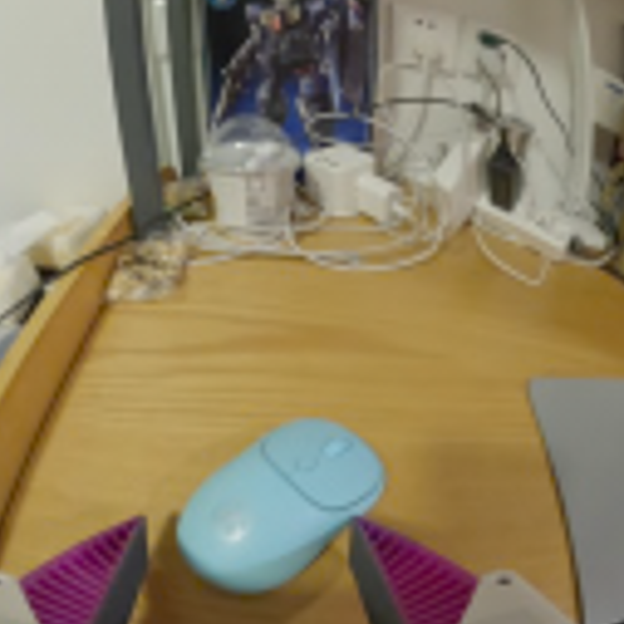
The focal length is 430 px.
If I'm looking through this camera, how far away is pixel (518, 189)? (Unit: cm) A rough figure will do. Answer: About 44 centimeters.
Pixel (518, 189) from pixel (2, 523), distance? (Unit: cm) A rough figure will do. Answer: About 55 centimeters.
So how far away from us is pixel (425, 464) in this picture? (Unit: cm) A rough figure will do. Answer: About 23 centimeters.
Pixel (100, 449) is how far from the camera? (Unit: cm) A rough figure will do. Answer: About 22 centimeters.
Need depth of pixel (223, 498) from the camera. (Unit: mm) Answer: About 180 millimeters.
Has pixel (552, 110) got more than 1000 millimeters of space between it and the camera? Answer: No.
